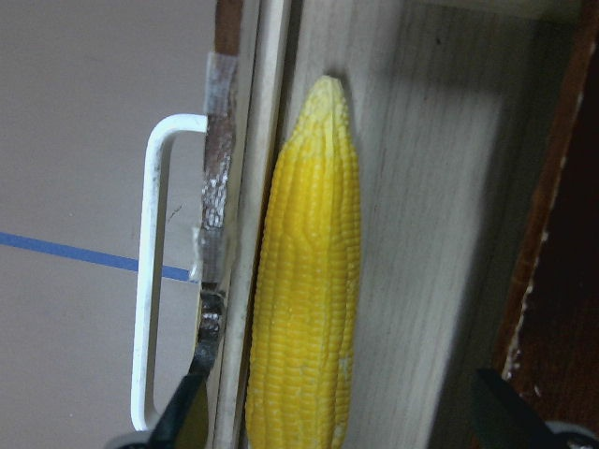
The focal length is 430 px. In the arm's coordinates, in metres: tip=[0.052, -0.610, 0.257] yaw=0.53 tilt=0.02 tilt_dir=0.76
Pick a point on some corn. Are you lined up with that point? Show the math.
Corn: at (309, 271)
Going straight down, the gripper lands at: (333, 372)
Error right in the image: about -0.008 m
Error up in the image: about 0.041 m
Image right, in the arm's axes = (cos(yaw), sin(yaw)) = (cos(0.53), sin(0.53)) = (0.863, 0.506)
Image up, in the arm's axes = (-sin(yaw), cos(yaw)) = (-0.506, 0.863)
Move = error right * image right + error up * image up = -0.008 * (0.863, 0.506) + 0.041 * (-0.506, 0.863) = (-0.028, 0.031) m
New position = tip + move = (0.052, -0.610) + (-0.028, 0.031) = (0.024, -0.579) m
Distance to move = sqrt((-0.028)^2 + 0.031^2) = 0.042 m
Lined up (within 0.02 m)? 0.042 >= 0.02, so no
